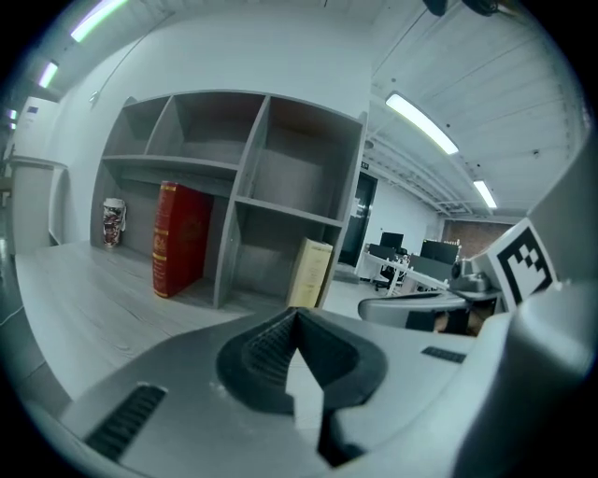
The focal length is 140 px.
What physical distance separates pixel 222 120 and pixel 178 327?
0.586 metres

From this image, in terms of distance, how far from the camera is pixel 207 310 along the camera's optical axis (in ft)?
0.917

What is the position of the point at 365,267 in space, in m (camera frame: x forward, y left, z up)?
(3.032, -1.535, -0.649)

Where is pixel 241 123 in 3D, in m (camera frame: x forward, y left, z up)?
(0.362, 0.186, 0.376)

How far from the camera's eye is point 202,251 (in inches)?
15.27

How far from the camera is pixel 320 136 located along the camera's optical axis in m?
0.383

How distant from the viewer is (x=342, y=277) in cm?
276.5

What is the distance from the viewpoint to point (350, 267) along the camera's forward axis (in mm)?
3114

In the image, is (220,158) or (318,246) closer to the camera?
(318,246)

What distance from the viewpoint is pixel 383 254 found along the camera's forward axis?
242.5 cm

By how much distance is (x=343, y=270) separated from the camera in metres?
2.975

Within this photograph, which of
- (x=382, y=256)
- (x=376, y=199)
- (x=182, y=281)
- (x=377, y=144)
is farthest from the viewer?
(x=376, y=199)

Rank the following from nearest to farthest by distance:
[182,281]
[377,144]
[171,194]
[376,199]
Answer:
[171,194] → [182,281] → [377,144] → [376,199]

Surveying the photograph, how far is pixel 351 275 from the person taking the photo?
2.786 m

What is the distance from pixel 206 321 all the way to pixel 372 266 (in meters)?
3.411

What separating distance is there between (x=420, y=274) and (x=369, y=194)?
214.0 cm

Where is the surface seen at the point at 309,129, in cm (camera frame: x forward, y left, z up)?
(35.8, -3.2, 33.0)

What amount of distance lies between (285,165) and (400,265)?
2387mm

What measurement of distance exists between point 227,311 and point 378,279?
3536mm

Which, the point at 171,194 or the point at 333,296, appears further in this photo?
the point at 333,296

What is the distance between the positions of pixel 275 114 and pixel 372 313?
0.486 meters

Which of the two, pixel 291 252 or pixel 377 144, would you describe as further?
pixel 377 144

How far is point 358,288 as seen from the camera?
2.583 m
